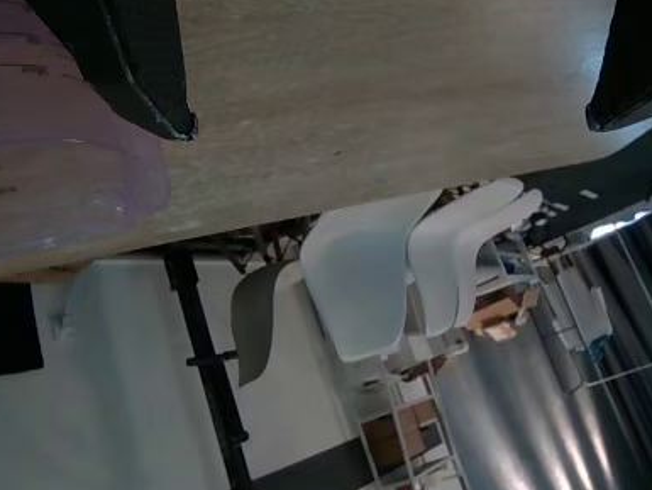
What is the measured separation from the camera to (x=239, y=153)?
53.4 centimetres

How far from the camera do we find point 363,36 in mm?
427

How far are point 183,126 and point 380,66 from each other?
1.262 ft

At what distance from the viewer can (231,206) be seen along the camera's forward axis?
2.091 ft

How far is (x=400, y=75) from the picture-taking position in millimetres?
497

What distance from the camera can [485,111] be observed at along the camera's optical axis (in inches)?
24.37

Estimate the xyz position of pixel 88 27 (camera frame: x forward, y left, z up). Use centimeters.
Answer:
(7.6, 2.7, 2.5)

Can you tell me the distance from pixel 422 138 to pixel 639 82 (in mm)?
547

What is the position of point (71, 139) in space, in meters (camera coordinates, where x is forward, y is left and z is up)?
(0.241, 0.090, 0.038)

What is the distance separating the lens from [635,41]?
9.5 centimetres

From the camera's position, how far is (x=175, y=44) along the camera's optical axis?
101mm

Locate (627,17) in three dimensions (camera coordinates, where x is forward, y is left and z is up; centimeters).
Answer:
(9.7, -4.4, 3.3)

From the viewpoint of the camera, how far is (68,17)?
0.07m

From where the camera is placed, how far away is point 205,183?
1.865 ft
